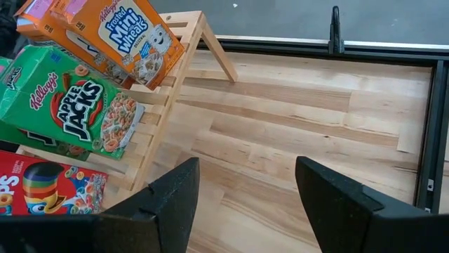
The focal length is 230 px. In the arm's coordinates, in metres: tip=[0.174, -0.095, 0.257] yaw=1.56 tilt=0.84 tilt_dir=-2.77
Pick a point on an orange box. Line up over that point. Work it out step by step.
Orange box: at (121, 24)
Going straight down, the gripper lands at: (306, 206)
Offset right in the image ≈ -0.135 m
Offset up in the image ≈ 0.160 m
Image right, in the arm's axes = (cos(yaw), sin(yaw)) = (cos(1.56), sin(1.56)) = (0.011, 1.000)
Image up, in the arm's axes = (-sin(yaw), cos(yaw)) = (-1.000, 0.011)
Move = offset right × image right + offset up × image up = -0.135 × (0.011, 1.000) + 0.160 × (-1.000, 0.011) = (-0.161, -0.133) m
New position = tip + move = (0.174, -0.095) + (-0.161, -0.133) = (0.013, -0.228) m
Length of the move = √((-0.161)² + (-0.133)²) = 0.209 m
Already lined up (within 0.02 m)? 0.209 ≥ 0.02, so no
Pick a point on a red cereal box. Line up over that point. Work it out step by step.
Red cereal box: at (47, 187)
Going straight down, the gripper lands at: (306, 206)
Offset right in the image ≈ -0.208 m
Offset up in the image ≈ 0.005 m
Image right, in the arm's axes = (cos(yaw), sin(yaw)) = (cos(1.56), sin(1.56)) = (0.011, 1.000)
Image up, in the arm's axes = (-sin(yaw), cos(yaw)) = (-1.000, 0.011)
Move = offset right × image right + offset up × image up = -0.208 × (0.011, 1.000) + 0.005 × (-1.000, 0.011) = (-0.007, -0.208) m
New position = tip + move = (0.174, -0.095) + (-0.007, -0.208) = (0.167, -0.303) m
Length of the move = √((-0.007)² + (-0.208)²) = 0.208 m
Already lined up (within 0.02 m)? 0.208 ≥ 0.02, so no
